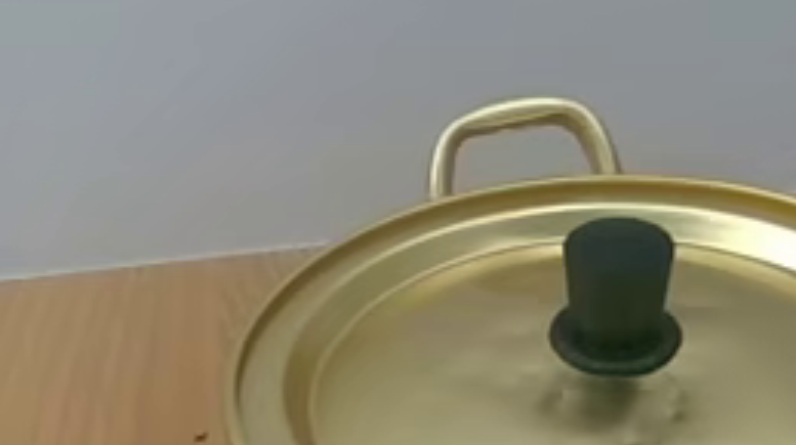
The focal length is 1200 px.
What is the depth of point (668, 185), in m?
0.323
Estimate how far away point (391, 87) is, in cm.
43.9
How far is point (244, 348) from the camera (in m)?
0.279
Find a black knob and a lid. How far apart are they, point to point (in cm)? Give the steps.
Black knob: at (613, 329), depth ≈ 25.0 cm
Lid: at (600, 403), depth ≈ 24.6 cm
Gap across the image ≈ 1.6 cm
Depth gap = 25.0 - 24.6 = 0.4 cm
Straight-line distance = √(gap across the image² + depth gap²) = √(1.6² + 0.4²) = 1.6 cm
